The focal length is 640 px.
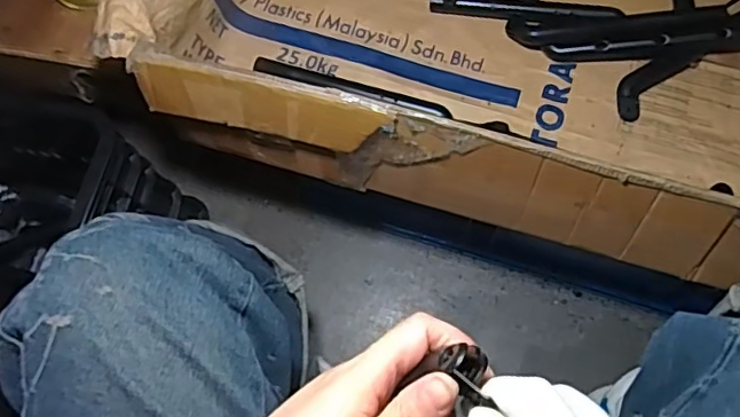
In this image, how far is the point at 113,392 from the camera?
448mm

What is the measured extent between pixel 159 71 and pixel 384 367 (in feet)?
1.344

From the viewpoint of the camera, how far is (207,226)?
26.89 inches

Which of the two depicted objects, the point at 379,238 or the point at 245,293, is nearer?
the point at 245,293

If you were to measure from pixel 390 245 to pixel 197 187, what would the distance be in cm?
28.7

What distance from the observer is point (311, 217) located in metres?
0.925

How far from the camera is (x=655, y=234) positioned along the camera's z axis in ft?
1.974

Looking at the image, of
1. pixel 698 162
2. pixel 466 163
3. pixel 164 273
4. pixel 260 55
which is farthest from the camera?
pixel 260 55

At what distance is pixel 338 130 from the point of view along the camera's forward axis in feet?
1.949

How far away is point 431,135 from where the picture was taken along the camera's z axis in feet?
1.907

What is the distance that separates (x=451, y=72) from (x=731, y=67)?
32.3 centimetres

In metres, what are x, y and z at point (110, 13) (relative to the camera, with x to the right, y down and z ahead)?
(-0.243, -0.186, 0.614)

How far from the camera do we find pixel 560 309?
2.826 feet

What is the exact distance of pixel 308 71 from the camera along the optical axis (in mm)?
724

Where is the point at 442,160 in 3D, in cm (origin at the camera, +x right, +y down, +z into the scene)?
(7.0, -4.6, 60.6)

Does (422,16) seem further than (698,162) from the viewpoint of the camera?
Yes

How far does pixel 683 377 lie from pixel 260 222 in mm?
614

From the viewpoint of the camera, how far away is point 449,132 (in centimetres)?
57.0

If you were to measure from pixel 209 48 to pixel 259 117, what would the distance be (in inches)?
6.38

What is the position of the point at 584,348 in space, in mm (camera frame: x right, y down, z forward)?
(286, 184, 847)

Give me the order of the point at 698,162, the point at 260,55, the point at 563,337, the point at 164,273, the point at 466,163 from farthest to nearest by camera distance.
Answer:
1. the point at 563,337
2. the point at 260,55
3. the point at 698,162
4. the point at 466,163
5. the point at 164,273

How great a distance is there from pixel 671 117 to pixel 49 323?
620mm

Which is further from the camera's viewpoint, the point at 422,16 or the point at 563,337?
the point at 563,337
